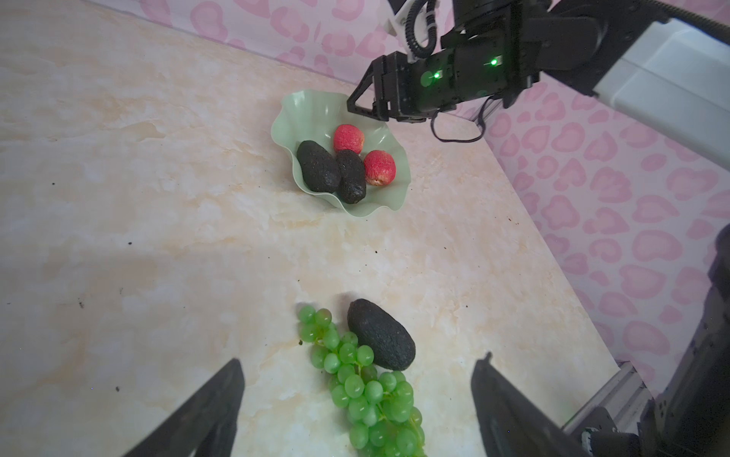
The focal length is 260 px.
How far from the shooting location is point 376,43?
0.575 meters

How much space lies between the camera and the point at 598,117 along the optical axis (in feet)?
2.063

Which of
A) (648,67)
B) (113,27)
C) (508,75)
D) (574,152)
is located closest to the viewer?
(648,67)

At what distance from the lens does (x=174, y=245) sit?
27.5cm

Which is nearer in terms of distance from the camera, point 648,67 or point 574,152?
point 648,67

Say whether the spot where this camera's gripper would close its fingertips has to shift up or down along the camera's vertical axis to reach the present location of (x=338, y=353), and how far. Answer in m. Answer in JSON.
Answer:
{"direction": "down", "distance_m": 0.075}

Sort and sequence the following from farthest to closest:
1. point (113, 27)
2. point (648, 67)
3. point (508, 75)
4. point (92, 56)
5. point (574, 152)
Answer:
point (574, 152) > point (113, 27) > point (92, 56) > point (508, 75) > point (648, 67)

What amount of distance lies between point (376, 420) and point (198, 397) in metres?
0.224

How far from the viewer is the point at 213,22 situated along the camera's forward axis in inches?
18.05

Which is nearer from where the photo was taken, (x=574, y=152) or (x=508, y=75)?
(x=508, y=75)

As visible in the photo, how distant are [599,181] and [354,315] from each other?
0.723 m

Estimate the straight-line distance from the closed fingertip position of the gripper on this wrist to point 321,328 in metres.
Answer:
0.203

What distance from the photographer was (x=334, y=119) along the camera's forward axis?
17.45 inches

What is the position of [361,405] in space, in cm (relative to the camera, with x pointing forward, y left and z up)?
(24.1, -0.5, -15.5)

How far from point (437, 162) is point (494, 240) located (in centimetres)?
21.1

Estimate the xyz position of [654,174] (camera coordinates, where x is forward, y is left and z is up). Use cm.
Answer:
(56.0, -65.5, 10.9)

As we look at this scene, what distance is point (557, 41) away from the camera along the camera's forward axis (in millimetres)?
201

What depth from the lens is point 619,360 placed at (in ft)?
2.004

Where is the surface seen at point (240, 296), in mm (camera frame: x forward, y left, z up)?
(281, 127, -70)

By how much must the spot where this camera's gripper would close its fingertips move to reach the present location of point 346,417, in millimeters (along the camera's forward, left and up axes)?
(179, 10, -139)

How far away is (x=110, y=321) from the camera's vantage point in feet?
0.735

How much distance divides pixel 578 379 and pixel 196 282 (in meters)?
0.657

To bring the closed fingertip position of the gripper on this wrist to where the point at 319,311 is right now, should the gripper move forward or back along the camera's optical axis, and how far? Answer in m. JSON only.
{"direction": "forward", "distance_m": 0.196}

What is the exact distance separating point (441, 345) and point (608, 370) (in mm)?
456

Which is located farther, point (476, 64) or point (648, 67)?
point (476, 64)

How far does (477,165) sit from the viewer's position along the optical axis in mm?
700

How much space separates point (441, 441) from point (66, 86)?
1.953ft
